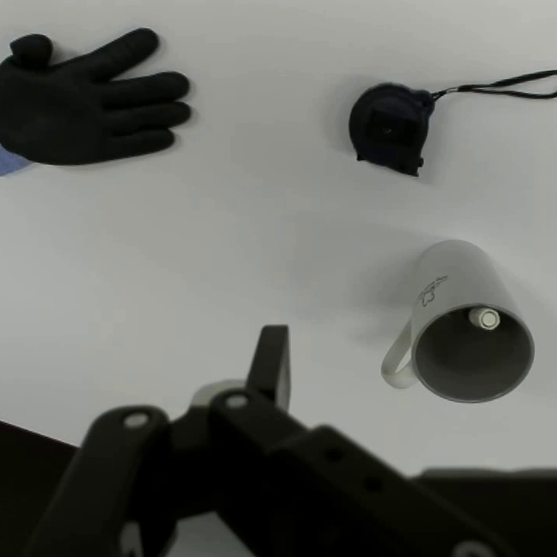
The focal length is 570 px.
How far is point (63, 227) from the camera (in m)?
0.52
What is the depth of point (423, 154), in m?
0.46
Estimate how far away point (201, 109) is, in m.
0.46
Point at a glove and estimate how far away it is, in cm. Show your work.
Location: (65, 116)
Edges: (83, 56), (89, 162)
Apparent size = sqrt((89 - 83)^2 + (162 - 56)^2) = 106 px
Physical size: about 8.2 cm
Distance = focal length * physical size / apparent size = 570 * 8.2 / 106 = 44.1 cm
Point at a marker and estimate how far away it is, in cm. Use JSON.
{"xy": [485, 318], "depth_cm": 37.0}
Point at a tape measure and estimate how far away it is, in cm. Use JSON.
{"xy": [390, 123], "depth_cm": 42.4}
